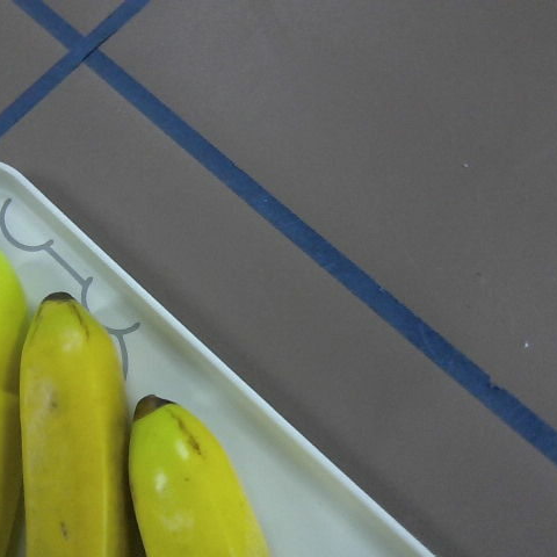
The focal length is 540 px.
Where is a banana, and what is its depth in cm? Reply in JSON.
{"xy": [193, 507], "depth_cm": 16.4}
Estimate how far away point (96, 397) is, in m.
0.182
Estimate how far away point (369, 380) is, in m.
0.207
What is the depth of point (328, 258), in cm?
22.2
